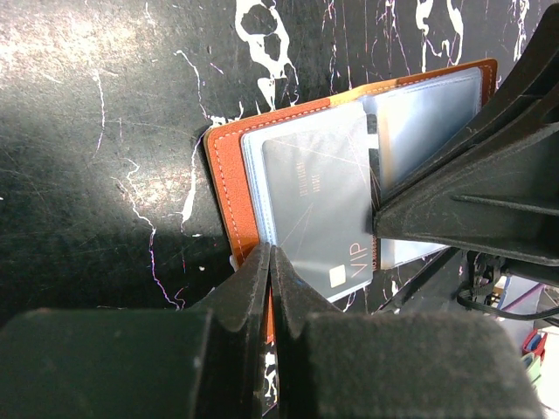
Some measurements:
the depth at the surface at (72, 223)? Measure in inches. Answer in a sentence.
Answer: It's roughly 4.1 in from the lens.
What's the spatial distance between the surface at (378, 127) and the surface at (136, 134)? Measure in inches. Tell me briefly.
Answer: roughly 3.9 in
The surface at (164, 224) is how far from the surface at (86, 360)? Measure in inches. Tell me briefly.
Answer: Roughly 3.7 in in a straight line.
